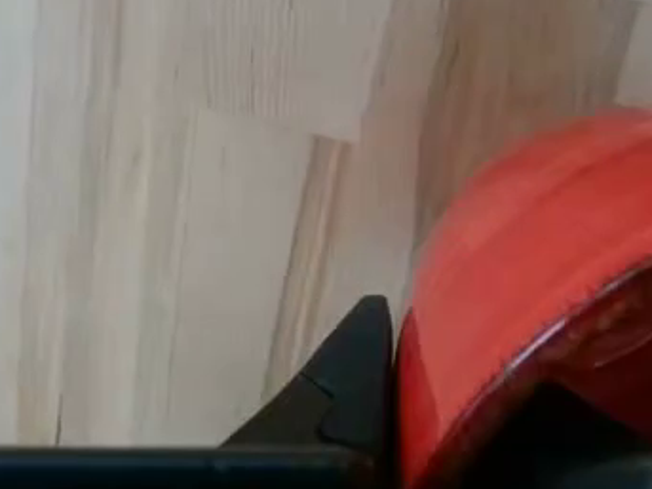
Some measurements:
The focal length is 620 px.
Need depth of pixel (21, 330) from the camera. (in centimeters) That's 19.3cm.
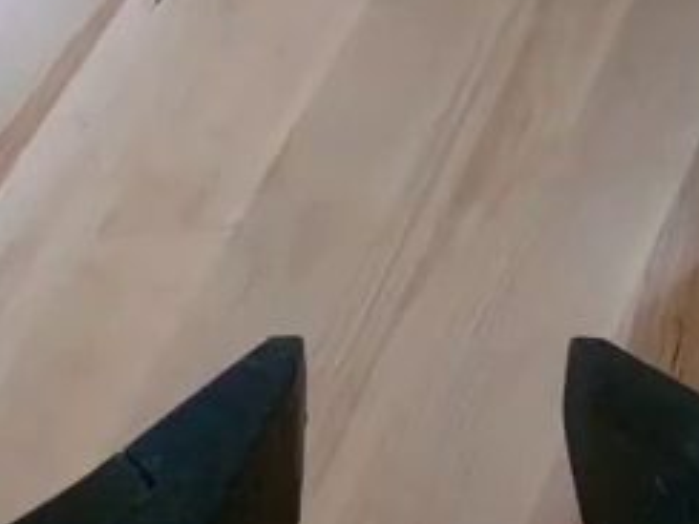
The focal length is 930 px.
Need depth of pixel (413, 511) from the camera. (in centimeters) That's 30.1cm.
